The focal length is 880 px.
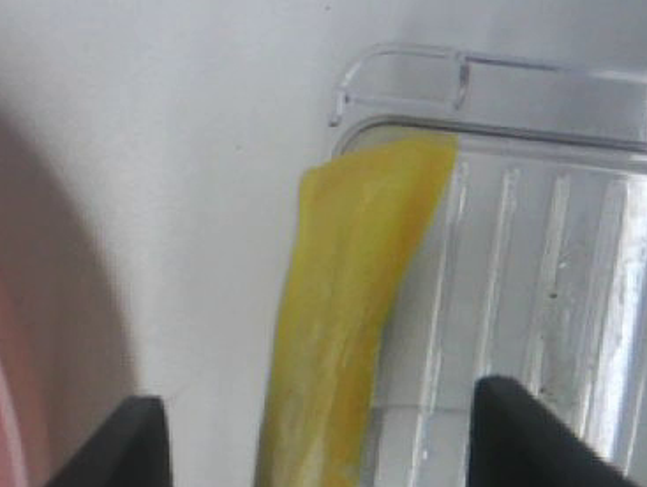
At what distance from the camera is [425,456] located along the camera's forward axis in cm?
20.5

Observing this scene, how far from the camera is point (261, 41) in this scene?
0.192 m

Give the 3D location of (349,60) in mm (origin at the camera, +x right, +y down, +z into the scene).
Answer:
(6, -40, 192)

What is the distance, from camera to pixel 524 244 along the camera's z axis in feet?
0.647

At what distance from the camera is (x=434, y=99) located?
0.193m

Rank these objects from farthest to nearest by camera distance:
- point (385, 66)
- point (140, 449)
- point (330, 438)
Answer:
point (385, 66), point (330, 438), point (140, 449)

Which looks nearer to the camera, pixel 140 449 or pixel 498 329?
pixel 140 449

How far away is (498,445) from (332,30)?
11.3cm

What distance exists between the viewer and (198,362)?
0.670 feet

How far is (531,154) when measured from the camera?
0.194 meters

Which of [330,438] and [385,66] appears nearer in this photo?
[330,438]

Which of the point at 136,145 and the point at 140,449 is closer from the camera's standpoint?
the point at 140,449

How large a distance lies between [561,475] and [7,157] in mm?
149

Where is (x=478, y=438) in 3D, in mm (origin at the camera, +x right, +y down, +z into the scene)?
(20, 25, 115)

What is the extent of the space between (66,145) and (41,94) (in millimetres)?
12

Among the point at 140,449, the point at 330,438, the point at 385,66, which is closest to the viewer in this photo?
the point at 140,449

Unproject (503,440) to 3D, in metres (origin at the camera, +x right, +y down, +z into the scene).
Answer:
(0.021, 0.022, 0.102)

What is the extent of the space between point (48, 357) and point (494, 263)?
10.4 cm

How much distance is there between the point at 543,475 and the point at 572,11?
0.125 m

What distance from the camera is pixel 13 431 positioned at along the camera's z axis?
0.556 ft

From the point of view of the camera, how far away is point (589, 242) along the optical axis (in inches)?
7.74

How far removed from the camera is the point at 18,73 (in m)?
0.195
